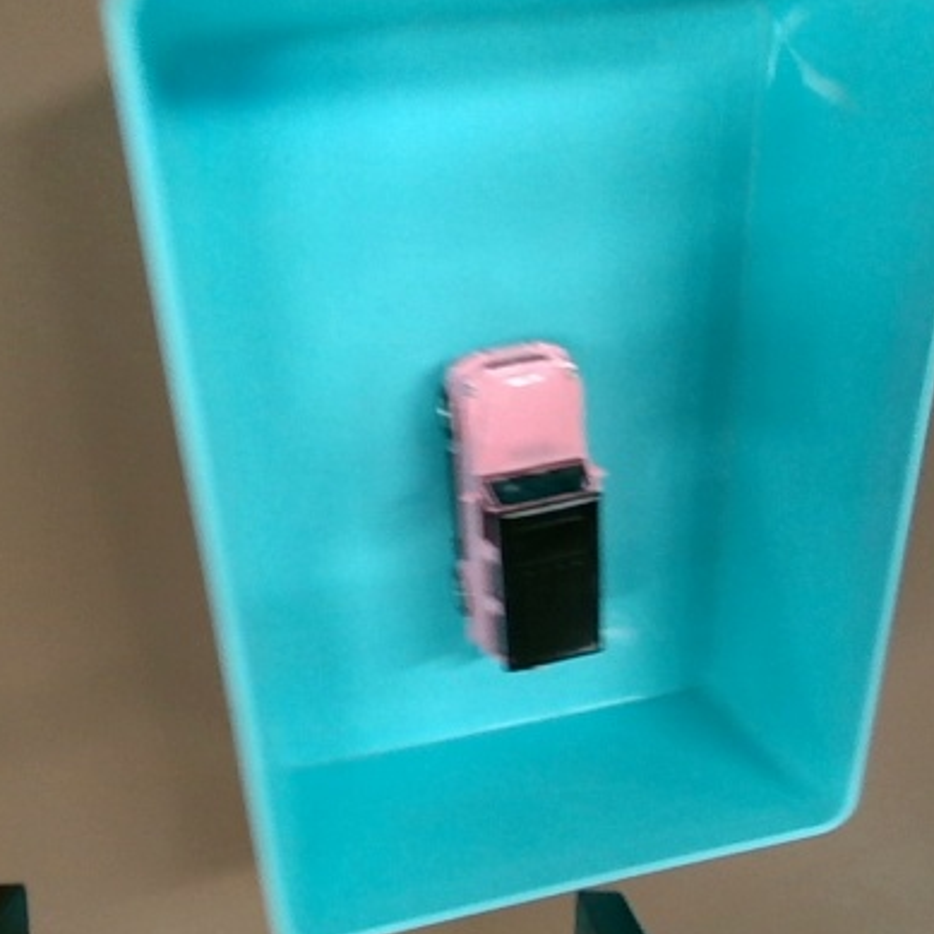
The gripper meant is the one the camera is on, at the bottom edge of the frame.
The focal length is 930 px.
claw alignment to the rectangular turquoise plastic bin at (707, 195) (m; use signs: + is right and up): (+0.142, +0.182)
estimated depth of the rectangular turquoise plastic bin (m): 0.357
